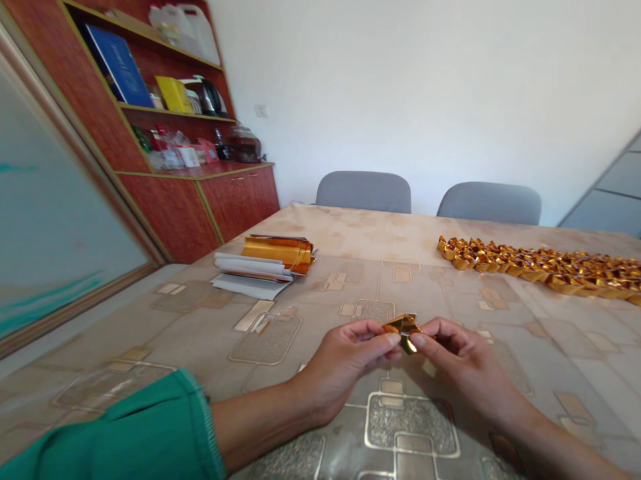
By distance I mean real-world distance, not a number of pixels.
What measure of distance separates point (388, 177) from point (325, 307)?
70.8cm

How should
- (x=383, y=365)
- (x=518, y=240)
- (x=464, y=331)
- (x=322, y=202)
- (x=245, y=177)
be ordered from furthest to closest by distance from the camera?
(x=245, y=177), (x=322, y=202), (x=518, y=240), (x=383, y=365), (x=464, y=331)

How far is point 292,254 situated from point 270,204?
158.5 cm

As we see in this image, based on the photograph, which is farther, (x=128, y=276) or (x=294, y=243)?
(x=128, y=276)

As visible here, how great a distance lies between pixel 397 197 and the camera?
2.692 ft

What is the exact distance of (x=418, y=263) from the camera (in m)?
0.454

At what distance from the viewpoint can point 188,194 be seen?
1259mm

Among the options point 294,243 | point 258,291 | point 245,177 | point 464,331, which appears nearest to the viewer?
point 464,331

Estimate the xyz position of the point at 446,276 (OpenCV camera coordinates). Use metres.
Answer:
(0.268, 0.106, 0.403)

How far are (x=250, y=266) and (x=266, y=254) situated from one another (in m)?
0.082

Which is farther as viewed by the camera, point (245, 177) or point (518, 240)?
point (245, 177)

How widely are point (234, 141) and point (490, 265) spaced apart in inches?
74.57

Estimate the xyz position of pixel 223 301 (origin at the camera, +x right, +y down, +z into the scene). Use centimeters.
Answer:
(-14.9, 13.0, 38.7)

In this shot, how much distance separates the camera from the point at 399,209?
2.701ft

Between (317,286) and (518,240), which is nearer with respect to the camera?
(317,286)

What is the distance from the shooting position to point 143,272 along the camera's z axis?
166.4 cm

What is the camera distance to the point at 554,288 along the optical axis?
1.117ft

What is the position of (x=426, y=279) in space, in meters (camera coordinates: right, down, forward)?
(0.217, 0.110, 0.398)

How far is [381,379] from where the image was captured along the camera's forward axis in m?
0.240

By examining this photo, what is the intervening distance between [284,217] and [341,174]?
313 mm

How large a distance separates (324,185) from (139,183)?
40.90 inches

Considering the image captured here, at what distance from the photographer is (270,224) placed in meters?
0.680

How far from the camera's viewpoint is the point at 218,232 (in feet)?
4.751
